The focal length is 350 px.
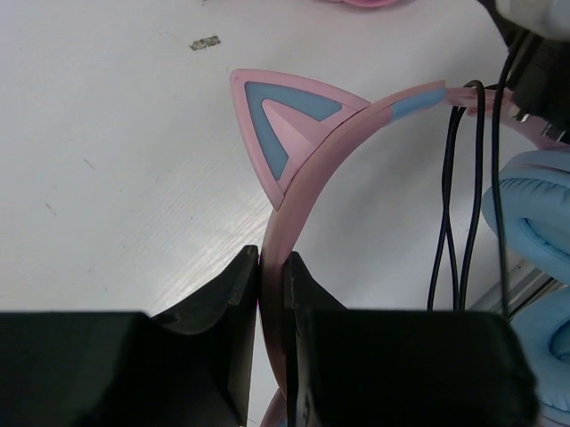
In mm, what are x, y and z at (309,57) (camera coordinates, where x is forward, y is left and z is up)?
(354, -25, 162)

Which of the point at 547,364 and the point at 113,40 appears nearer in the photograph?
the point at 547,364

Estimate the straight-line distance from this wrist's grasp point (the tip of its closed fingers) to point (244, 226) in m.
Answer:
0.214

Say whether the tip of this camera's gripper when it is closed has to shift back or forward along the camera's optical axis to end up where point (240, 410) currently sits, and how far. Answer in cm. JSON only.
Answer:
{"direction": "back", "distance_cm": 5.4}

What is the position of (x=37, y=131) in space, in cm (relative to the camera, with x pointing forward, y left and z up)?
(36.5, 26.1, 9.0)

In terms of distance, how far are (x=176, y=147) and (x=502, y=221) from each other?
0.980 feet

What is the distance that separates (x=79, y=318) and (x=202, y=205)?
33.3 cm

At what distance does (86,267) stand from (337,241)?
26.4cm

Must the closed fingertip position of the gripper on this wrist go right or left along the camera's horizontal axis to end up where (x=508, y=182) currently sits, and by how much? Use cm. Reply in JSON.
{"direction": "right", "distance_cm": 11.1}

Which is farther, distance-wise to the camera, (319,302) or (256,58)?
(256,58)

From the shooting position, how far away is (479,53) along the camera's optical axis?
348 millimetres

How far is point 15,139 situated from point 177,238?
0.203m

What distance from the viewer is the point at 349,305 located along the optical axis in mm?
359

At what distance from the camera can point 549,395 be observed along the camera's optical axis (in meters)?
0.154

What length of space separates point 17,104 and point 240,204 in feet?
0.851

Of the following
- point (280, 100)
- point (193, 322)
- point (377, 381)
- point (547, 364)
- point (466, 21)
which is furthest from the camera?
point (466, 21)

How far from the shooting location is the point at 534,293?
352 mm

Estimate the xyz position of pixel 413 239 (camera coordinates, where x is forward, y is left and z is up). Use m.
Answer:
(0.355, -0.131, -0.023)

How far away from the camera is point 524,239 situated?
17.3cm

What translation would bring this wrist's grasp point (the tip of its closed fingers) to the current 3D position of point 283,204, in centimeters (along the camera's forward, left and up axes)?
(-2.1, -0.6, 2.1)

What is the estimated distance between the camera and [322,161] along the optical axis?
0.423 ft

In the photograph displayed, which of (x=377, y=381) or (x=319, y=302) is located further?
(x=319, y=302)

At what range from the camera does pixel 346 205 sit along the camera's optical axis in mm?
356

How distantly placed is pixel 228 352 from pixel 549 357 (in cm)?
15.9

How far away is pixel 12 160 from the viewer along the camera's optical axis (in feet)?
1.202

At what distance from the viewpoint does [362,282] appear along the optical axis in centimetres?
35.8

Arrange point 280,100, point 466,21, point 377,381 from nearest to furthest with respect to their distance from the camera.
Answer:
1. point 377,381
2. point 280,100
3. point 466,21
